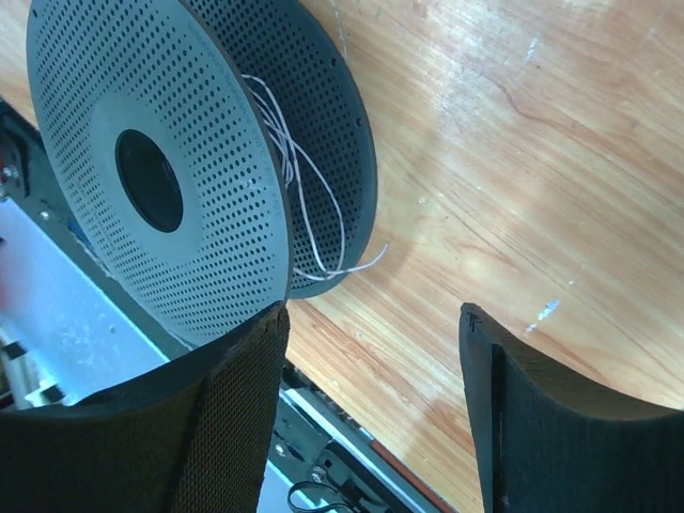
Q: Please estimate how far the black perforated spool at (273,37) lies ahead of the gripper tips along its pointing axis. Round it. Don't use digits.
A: six inches
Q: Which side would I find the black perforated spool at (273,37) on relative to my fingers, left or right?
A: left
